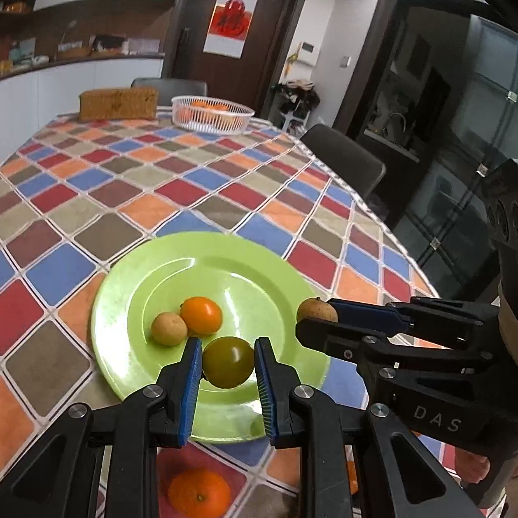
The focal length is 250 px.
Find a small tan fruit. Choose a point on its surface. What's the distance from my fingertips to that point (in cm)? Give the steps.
Where the fingertips would meet: pixel (227, 346), depth: about 13.1 cm
Small tan fruit: pixel (169, 328), depth: about 19.6 cm
Forward = object depth - fingertip depth = 19.6 - 13.1 = 6.5 cm
Right of the fingertips: about -4.6 cm
Down from the fingertips: about 0.4 cm
Total distance = sqrt(forward^2 + right^2 + down^2) = sqrt(6.5^2 + (-4.6)^2 + 0.4^2) = 8.0 cm
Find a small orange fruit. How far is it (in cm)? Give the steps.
Pixel: (201, 315)
Edge pixels: (185, 324), (219, 306)
Span in the image = sqrt((219 - 185)^2 + (324 - 306)^2) = 38 px
Actual span: about 3.2 cm
Depth = focal length * actual span / span in the image = 250 * 3.2 / 38 = 21.1 cm
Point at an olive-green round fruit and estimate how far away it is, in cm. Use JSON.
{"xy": [228, 361], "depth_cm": 11.8}
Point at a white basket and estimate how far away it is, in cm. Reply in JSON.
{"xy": [212, 113], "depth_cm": 60.3}
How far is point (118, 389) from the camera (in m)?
0.16
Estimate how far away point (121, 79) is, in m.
1.19
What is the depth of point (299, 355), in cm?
21.9
